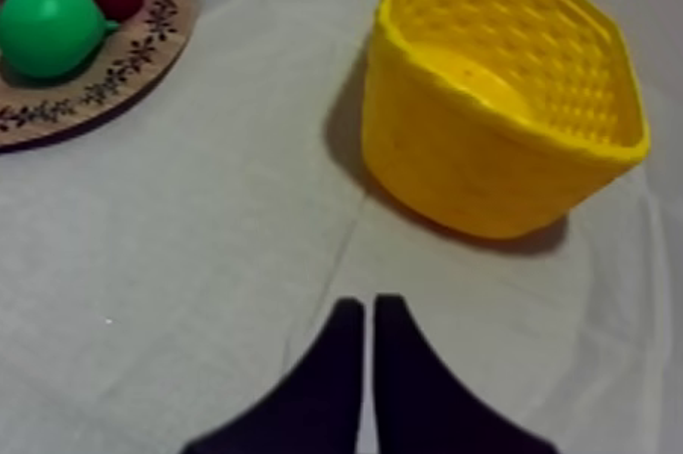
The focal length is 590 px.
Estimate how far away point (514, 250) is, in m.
0.378
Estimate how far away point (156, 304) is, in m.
0.261
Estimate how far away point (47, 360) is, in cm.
22.0
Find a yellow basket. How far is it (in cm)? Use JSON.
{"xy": [505, 126], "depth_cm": 29.4}
